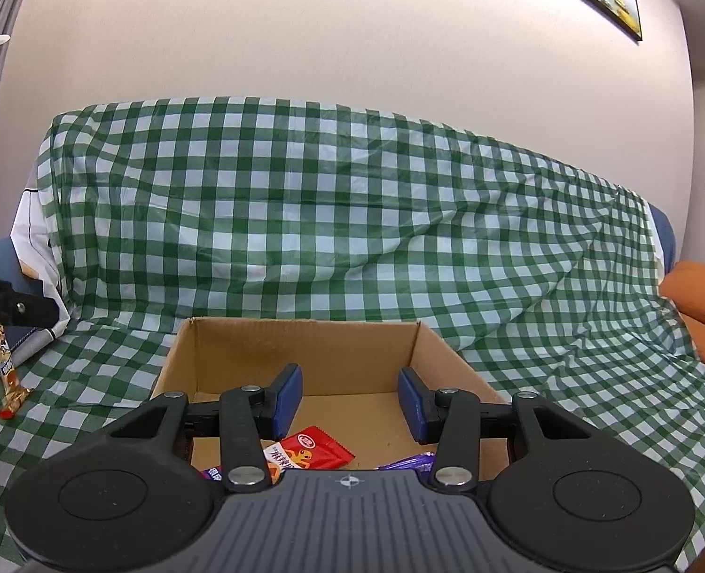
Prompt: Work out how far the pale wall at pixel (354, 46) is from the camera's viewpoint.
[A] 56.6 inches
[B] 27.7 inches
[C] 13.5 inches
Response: B

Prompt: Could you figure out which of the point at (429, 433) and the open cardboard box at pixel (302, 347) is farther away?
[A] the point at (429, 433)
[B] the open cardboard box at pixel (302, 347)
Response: B

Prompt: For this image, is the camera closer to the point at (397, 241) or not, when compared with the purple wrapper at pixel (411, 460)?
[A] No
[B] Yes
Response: A

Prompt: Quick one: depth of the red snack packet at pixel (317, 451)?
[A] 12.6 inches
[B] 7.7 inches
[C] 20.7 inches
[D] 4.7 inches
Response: A

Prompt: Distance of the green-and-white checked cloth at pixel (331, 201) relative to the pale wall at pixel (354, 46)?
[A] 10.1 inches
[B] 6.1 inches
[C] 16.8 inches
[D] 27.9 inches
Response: C

